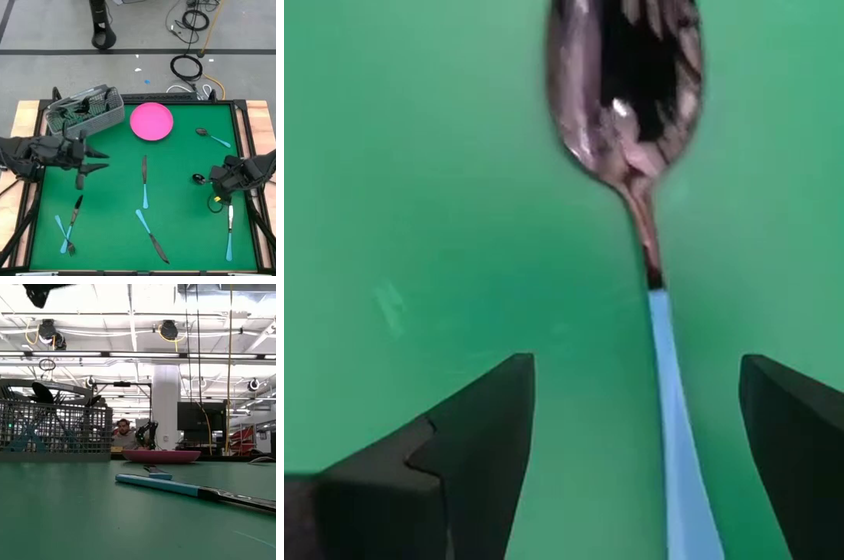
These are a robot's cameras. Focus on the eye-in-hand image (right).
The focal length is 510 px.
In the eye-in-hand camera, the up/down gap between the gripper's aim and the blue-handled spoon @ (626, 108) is 2 in up.
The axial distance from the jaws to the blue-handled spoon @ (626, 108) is 2 in.
